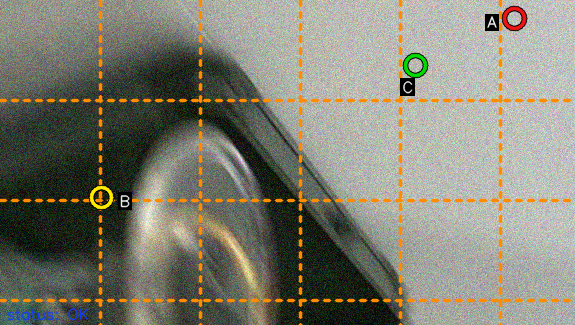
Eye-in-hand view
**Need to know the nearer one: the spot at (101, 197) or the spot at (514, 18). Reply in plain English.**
The spot at (101, 197) and the spot at (514, 18) differ in depth, and the closer of them is the spot at (514, 18).

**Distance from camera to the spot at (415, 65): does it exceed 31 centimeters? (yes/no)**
yes

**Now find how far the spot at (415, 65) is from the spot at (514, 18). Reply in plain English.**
The spot at (514, 18) and the spot at (415, 65) sit about 5.6 centimeters from each other.

